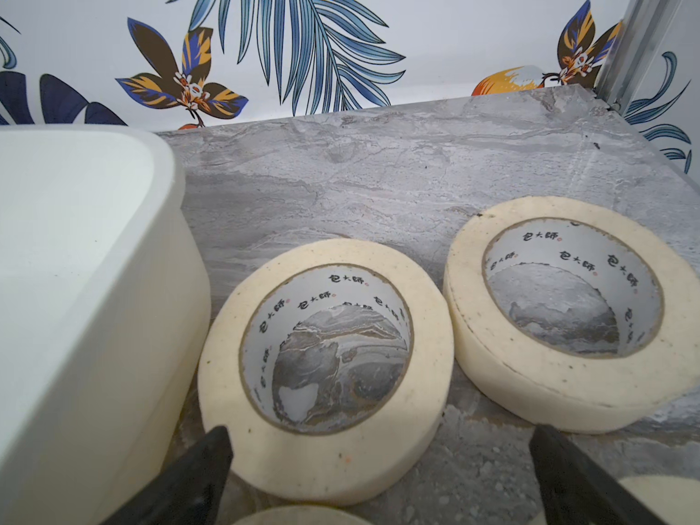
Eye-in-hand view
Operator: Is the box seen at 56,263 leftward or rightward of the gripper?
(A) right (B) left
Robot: B
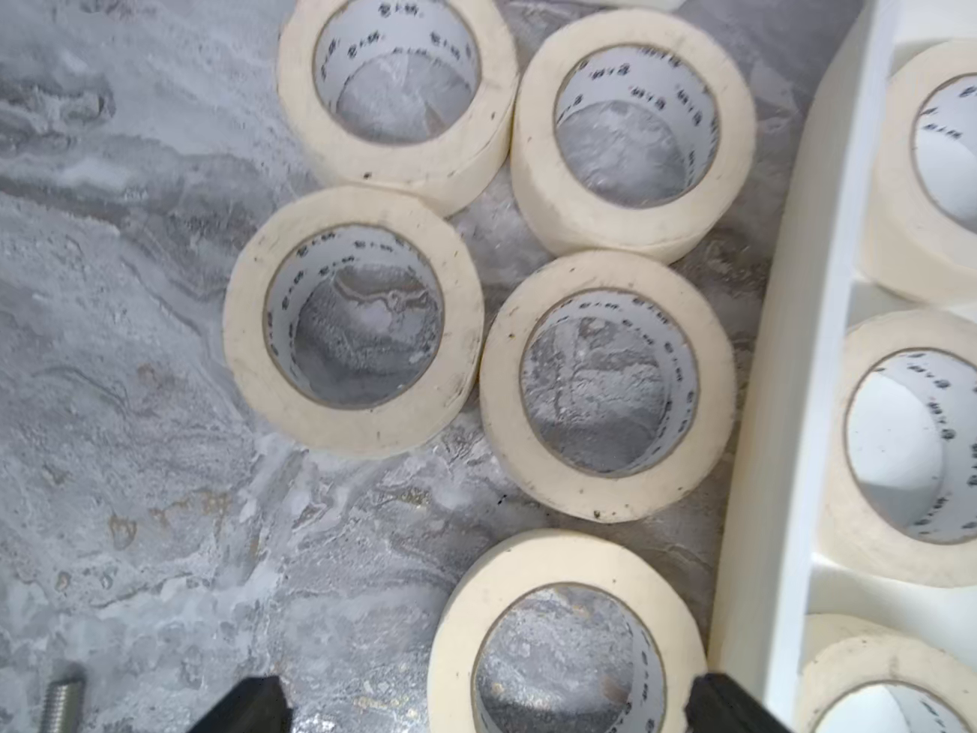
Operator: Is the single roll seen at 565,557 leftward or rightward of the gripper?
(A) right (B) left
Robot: A
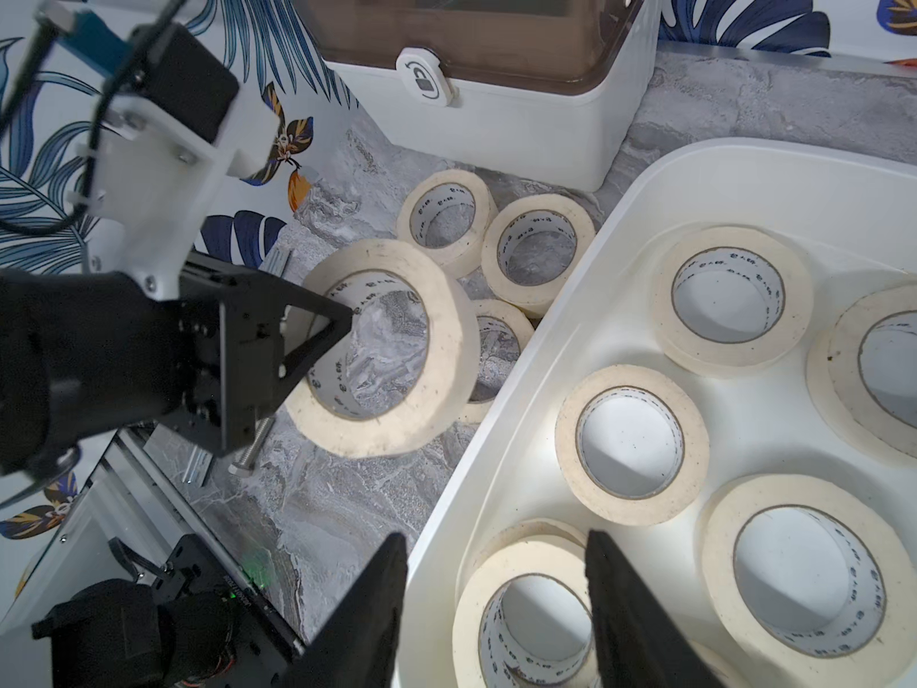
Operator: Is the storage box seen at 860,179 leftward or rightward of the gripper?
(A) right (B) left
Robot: A
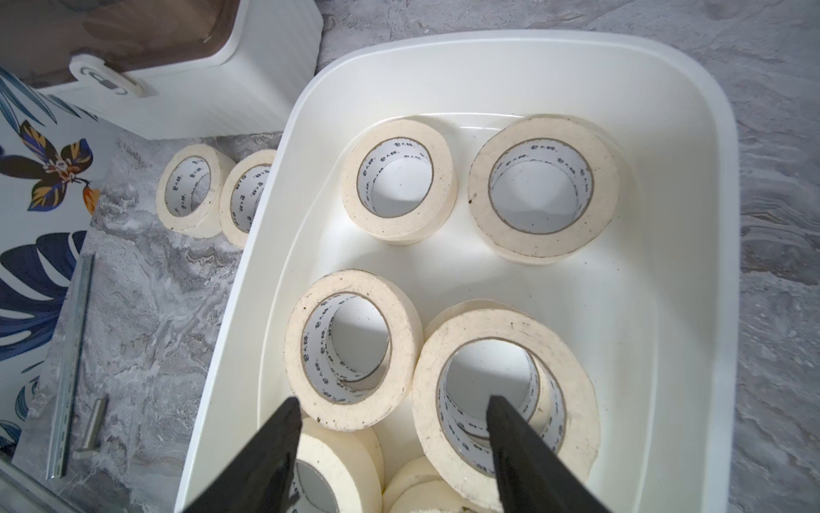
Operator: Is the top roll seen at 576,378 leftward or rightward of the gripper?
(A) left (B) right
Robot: B
